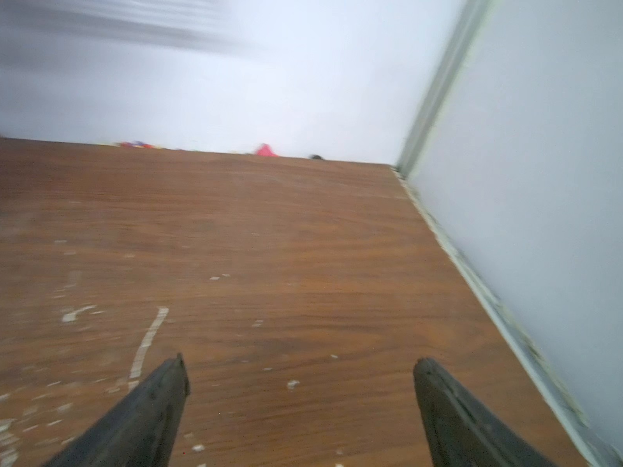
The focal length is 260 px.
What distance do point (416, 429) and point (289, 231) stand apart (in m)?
0.268

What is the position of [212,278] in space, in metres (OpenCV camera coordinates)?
(-0.124, 0.052, 0.320)

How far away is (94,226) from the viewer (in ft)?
1.089

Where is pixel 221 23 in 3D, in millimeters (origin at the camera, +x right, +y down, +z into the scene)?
(-140, -303, 391)

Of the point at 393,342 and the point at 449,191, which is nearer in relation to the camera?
the point at 393,342

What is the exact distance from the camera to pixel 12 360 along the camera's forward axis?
21.8cm

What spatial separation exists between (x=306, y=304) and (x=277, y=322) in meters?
0.043

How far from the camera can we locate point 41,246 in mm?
295

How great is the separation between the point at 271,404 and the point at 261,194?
30.6 centimetres

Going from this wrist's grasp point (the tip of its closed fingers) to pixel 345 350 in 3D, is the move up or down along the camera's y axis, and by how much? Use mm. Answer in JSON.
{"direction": "down", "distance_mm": 73}

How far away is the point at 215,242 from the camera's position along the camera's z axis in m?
0.362

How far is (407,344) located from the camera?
32.4cm

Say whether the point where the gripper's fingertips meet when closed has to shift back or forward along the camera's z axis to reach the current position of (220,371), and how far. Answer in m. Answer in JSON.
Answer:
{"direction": "forward", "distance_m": 0.158}

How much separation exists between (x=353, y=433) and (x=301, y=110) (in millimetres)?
461

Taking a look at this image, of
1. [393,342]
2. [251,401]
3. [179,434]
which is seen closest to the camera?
[179,434]

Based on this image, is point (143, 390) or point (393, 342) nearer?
point (143, 390)

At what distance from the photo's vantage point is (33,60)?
374 millimetres

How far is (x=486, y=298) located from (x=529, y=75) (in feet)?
1.022

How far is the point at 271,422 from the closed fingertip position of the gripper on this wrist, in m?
0.181

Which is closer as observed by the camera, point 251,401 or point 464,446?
point 464,446

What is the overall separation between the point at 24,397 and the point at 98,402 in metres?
0.058

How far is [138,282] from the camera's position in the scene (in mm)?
294

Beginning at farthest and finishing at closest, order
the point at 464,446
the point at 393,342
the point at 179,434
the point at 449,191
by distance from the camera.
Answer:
the point at 449,191
the point at 393,342
the point at 179,434
the point at 464,446

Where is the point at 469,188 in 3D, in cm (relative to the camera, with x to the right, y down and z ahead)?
(27.5, -7.3, 47.7)

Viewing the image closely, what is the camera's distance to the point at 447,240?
0.488 m

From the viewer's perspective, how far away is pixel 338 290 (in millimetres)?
354

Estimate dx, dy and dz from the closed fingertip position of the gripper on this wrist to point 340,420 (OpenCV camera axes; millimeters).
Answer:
(32, 115, 156)
